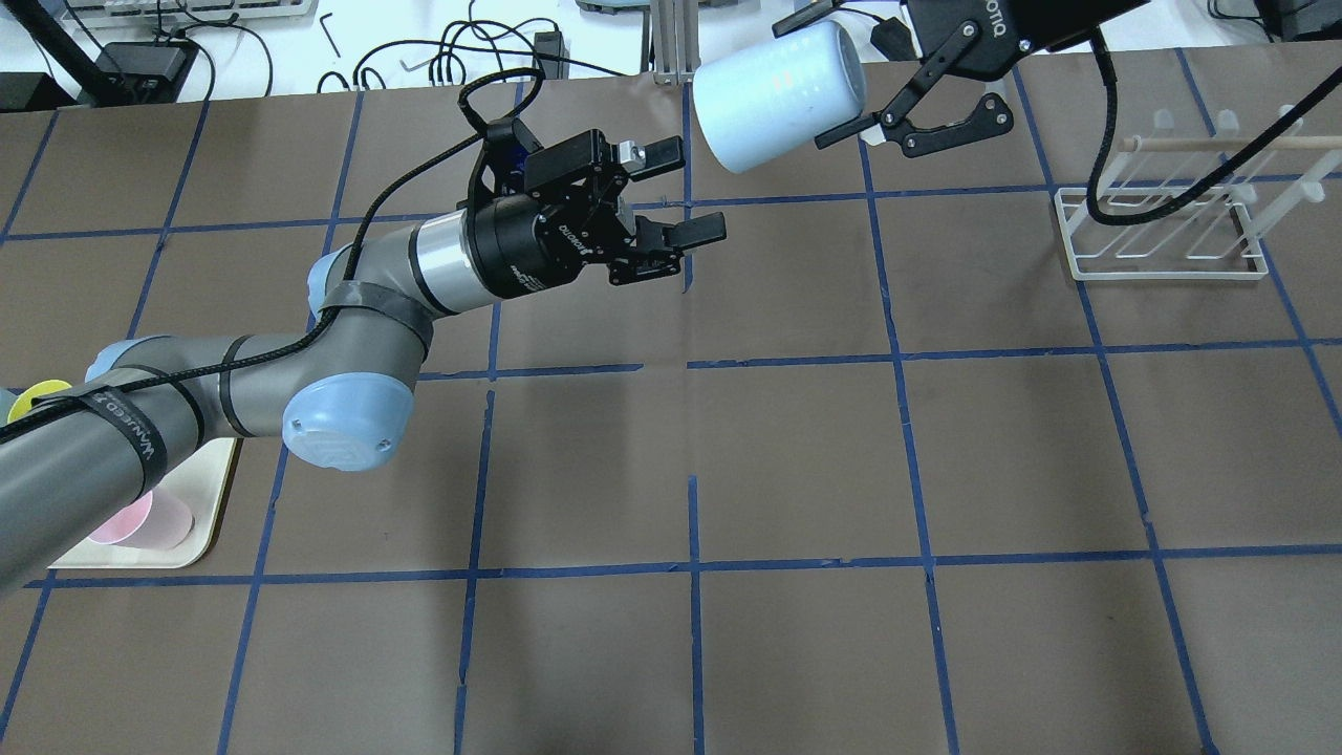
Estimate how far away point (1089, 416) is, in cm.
83.3
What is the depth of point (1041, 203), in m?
0.947
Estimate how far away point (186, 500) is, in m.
0.838
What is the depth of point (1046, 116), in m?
1.000
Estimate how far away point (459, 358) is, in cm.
90.3
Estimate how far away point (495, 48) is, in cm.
118.1
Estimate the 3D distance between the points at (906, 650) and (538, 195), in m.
0.573
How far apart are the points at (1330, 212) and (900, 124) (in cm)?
85.6
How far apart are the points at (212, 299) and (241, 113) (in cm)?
32.4
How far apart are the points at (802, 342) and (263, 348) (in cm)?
58.5
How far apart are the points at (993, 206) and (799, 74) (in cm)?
64.5
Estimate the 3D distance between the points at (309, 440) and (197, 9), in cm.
119.9
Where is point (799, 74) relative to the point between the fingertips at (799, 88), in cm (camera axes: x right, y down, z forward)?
-0.5, 0.5, -3.2
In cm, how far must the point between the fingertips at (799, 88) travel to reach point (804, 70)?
3.4
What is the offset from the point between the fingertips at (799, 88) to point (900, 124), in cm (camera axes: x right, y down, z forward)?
5.5, 2.8, -1.8
